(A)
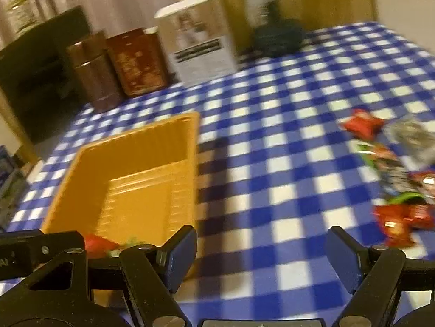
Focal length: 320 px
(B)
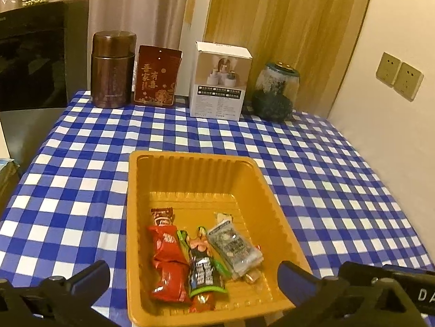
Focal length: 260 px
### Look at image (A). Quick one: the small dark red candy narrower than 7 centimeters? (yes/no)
yes

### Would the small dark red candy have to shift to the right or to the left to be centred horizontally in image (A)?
left

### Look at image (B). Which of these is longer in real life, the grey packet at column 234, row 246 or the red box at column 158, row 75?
red box

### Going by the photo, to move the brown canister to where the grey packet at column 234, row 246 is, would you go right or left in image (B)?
right

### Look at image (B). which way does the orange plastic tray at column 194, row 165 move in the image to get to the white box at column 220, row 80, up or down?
up

